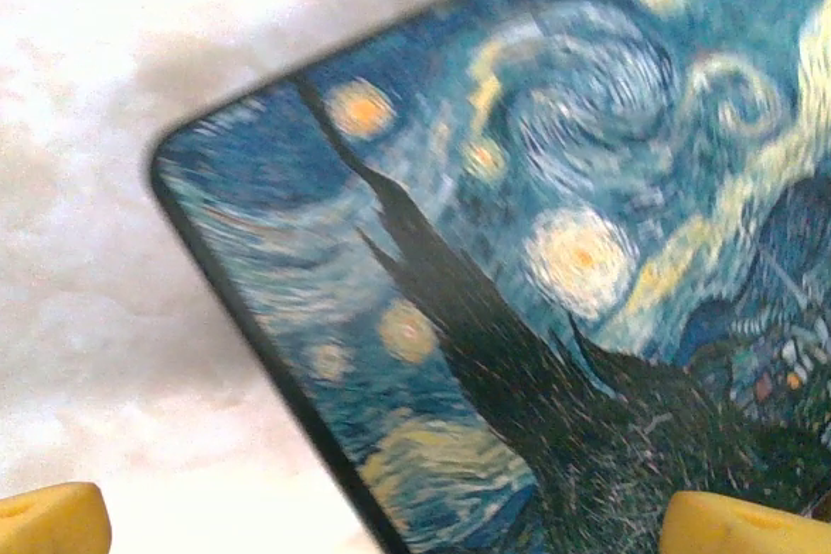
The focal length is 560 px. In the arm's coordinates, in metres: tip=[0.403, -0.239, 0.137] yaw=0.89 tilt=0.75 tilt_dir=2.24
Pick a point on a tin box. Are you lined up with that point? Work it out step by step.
Tin box: pixel (575, 252)
Going straight down, the gripper lands at: (352, 503)
Error right in the picture: about 0.059 m
Error up in the picture: about 0.065 m
Picture right, in the arm's axes = (cos(yaw), sin(yaw)) = (cos(0.89), sin(0.89)) = (0.629, 0.777)
Picture up, in the arm's axes = (-sin(yaw), cos(yaw)) = (-0.777, 0.629)
Move = error right * picture right + error up * picture up = 0.059 * (0.629, 0.777) + 0.065 * (-0.777, 0.629) = (-0.013, 0.087) m
Goal = tip + move = (0.403, -0.239) + (-0.013, 0.087) = (0.390, -0.152) m
Length of the move = sqrt((-0.013)^2 + 0.087^2) = 0.088 m
Lined up (within 0.02 m)? 0.088 >= 0.02, so no
